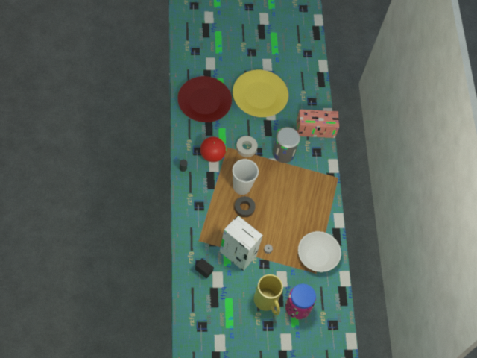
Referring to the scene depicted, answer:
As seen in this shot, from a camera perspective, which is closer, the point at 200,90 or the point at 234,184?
the point at 234,184

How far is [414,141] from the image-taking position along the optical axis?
295.0cm

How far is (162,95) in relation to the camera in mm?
3605

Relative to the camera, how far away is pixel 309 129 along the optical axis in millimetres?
2839

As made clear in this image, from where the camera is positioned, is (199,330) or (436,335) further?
(436,335)

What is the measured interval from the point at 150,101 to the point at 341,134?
0.80m

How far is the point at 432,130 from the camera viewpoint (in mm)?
2759

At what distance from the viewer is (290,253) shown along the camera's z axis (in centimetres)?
268.5

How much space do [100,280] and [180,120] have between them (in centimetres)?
73.7

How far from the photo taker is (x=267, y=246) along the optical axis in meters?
2.67

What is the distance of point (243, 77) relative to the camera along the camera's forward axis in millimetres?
2945

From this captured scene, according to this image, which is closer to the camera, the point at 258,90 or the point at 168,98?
the point at 258,90

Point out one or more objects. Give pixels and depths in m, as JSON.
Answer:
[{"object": "jar", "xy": [300, 301], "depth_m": 2.505}, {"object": "box", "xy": [317, 123], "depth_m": 2.823}]

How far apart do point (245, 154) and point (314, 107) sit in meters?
0.31

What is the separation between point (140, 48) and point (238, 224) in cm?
141.3

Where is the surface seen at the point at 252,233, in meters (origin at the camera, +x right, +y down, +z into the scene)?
(0.040, 0.155, 2.523)

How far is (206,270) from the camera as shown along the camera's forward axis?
2595 mm

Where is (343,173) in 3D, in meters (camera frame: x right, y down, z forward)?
(0.420, -0.022, 3.520)
